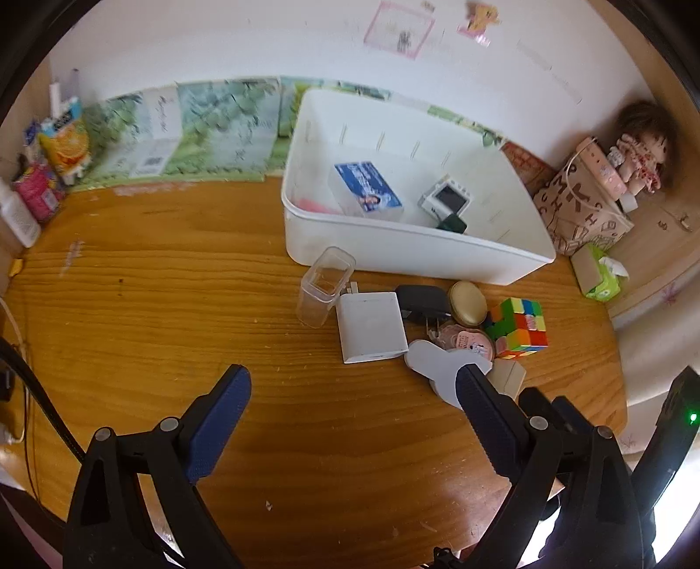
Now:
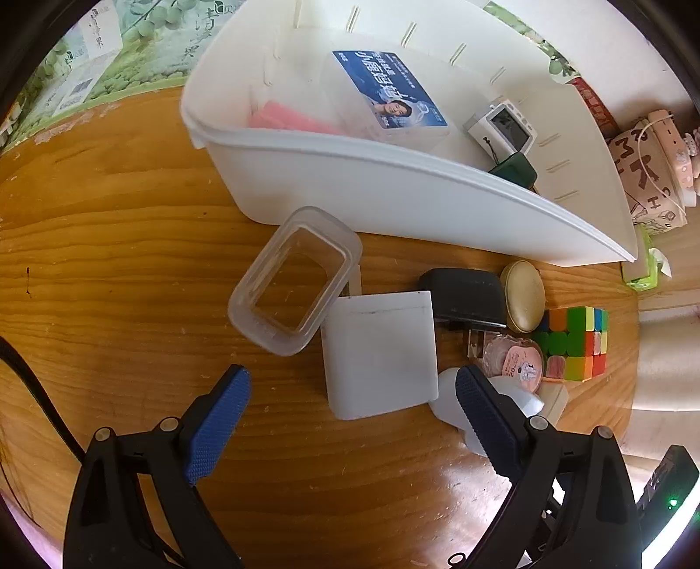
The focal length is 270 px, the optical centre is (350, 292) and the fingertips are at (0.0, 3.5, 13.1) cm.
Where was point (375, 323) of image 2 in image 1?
[365, 307]
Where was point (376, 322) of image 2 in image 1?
[365, 307]
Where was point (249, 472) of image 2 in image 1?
[290, 413]
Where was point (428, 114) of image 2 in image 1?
[390, 201]
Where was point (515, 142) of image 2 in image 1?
[453, 207]
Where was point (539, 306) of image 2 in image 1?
[481, 309]
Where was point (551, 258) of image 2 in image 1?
[486, 277]
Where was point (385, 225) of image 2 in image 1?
[372, 263]
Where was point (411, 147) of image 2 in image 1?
[381, 221]
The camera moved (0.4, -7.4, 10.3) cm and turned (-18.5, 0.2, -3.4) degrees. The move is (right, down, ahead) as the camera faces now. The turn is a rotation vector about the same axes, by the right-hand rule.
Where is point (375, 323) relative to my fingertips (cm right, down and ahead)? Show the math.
Match in image 1: (365, 307)
Lens distortion: small
Corrected for the turn = (365, 307) rotated by (18.5, -0.2, 3.4) degrees = (366, 219)
Shift in y = 219 - 323 = -104 px
Pixels from centre = 219 - 292 = -73 px
Depth = (focal length · move down - pixels from centre · move ahead) / shift = (270 · (-7.4) - (-73) · 10.3) / (-104) = (-1998 - (-751.9)) / (-104) = -1246.1 / (-104) = 12.0 cm
Right of the camera = (x - centre x) · depth / focal length = (375 - 350) · 12.0 / 270 = 1.1 cm
Down from the camera = (y - centre y) · depth / focal length = (323 - 292) · 12.0 / 270 = 1.4 cm
From the fingertips = (right, down, depth) - fingertips = (1.1, 1.4, 12.0) - (0.0, 3.5, 13.1) = (1.1, -2.1, -1.1) cm
Would closing now pinch that exact spot? no
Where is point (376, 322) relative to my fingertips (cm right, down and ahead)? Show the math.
Match in image 1: (365, 307)
Lens distortion: small
Corrected for the turn = (365, 307) rotated by (18.5, -0.2, 3.4) degrees = (366, 219)
Shift in y = 219 - 322 = -103 px
Pixels from centre = 219 - 292 = -73 px
Depth = (focal length · move down - pixels from centre · move ahead) / shift = (270 · (-7.4) - (-73) · 10.3) / (-103) = (-1998 - (-751.9)) / (-103) = -1246.1 / (-103) = 12.1 cm
Right of the camera = (x - centre x) · depth / focal length = (376 - 350) · 12.1 / 270 = 1.2 cm
Down from the camera = (y - centre y) · depth / focal length = (322 - 292) · 12.1 / 270 = 1.3 cm
From the fingertips = (right, down, depth) - fingertips = (1.2, 1.3, 12.1) - (0.0, 3.5, 13.1) = (1.2, -2.2, -1.0) cm
Would closing now pinch that exact spot? no
